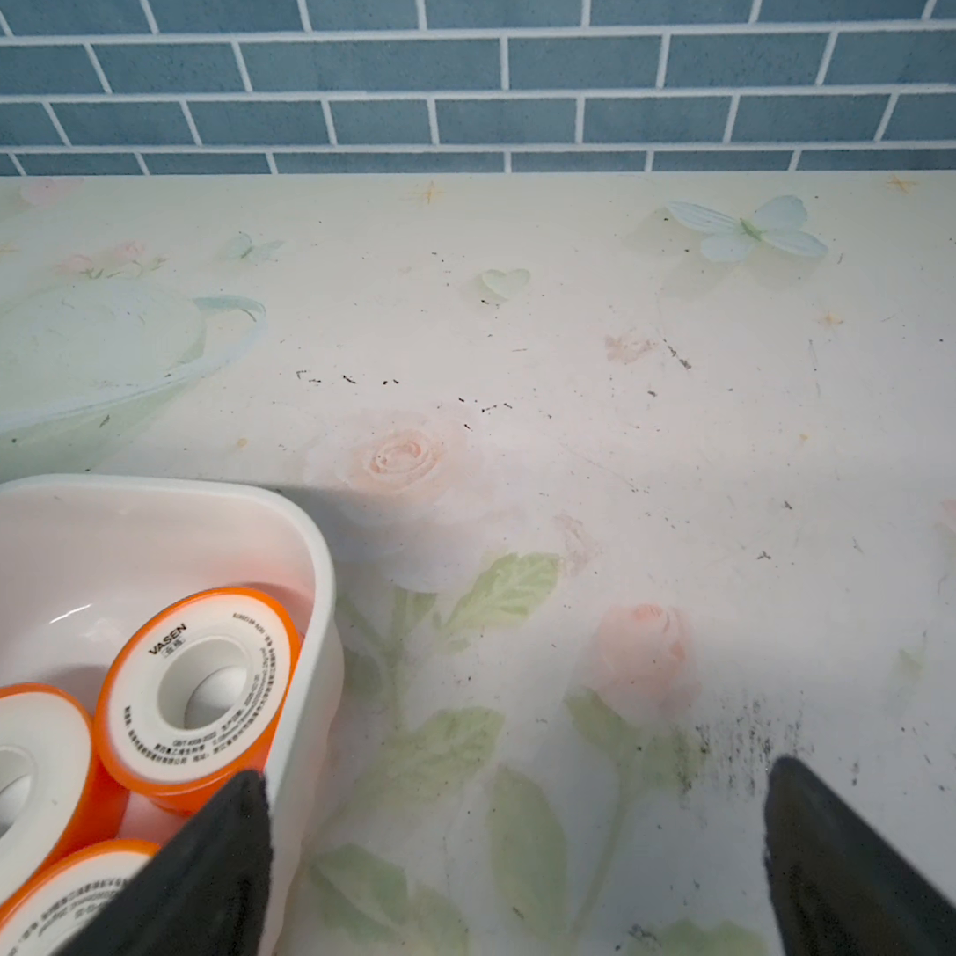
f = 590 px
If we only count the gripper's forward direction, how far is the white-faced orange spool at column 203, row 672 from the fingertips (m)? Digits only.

0.106

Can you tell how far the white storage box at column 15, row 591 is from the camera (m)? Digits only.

0.247

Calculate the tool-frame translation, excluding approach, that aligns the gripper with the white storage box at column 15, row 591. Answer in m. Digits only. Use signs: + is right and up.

-0.204, -0.072

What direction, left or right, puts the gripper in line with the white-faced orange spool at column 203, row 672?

left

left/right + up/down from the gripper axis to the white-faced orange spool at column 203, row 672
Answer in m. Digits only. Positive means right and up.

-0.117, -0.087

